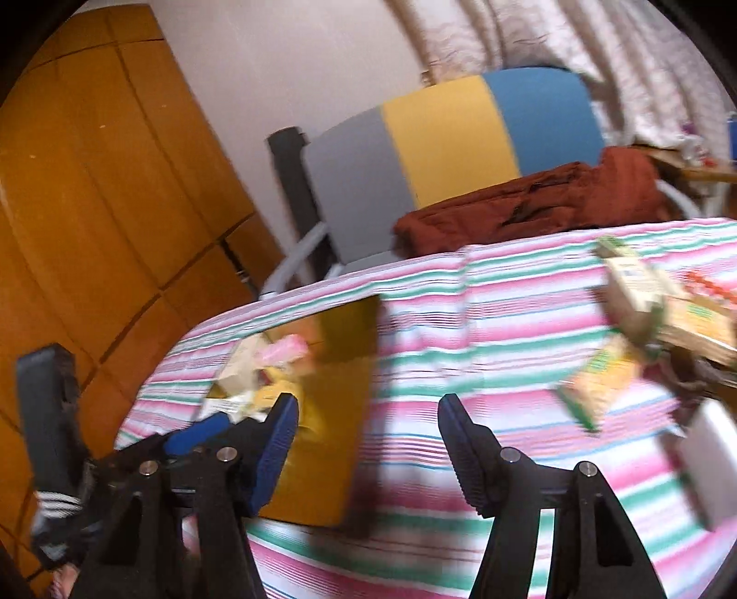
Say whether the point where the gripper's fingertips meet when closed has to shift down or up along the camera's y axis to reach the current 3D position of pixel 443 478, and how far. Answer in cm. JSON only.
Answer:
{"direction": "down", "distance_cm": 9.0}

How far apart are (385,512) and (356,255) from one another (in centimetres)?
100.3

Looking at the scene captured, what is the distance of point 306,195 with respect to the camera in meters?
1.118

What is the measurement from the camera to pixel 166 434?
16.2cm

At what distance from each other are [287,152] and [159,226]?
62.4cm

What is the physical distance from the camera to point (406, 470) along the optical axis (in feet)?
0.716

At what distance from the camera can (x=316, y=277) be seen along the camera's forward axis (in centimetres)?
128.0

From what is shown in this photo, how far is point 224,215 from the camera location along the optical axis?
46.61 inches

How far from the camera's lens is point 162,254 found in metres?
0.871

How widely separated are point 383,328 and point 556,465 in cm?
22.2

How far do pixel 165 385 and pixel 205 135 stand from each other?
1.261 metres

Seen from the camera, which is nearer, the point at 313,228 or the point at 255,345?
the point at 255,345

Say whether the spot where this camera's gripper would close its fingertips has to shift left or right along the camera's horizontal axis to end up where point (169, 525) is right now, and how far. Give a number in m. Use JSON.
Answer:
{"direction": "left", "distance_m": 0.054}

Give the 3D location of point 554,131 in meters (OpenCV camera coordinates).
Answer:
(0.603, -0.614, 0.598)

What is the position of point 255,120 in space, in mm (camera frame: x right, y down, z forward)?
(-547, -1002, 1053)

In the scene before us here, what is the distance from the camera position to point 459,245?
776 millimetres

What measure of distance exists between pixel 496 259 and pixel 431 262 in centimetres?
11.3

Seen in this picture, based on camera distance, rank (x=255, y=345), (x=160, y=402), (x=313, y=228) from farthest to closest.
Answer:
(x=313, y=228) > (x=160, y=402) > (x=255, y=345)

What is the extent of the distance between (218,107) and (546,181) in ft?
5.051

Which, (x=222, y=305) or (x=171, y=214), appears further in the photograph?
(x=222, y=305)

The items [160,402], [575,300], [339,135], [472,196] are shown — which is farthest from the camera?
[339,135]

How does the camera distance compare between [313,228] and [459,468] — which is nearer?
[459,468]

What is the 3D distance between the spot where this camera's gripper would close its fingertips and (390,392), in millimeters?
169

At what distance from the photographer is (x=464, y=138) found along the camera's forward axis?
0.731 metres

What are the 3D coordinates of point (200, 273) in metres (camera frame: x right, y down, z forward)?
(-0.707, -0.212, 1.040)

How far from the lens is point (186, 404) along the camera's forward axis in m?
0.474

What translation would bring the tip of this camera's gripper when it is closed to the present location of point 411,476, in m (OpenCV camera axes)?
(0.037, 0.093, 0.084)
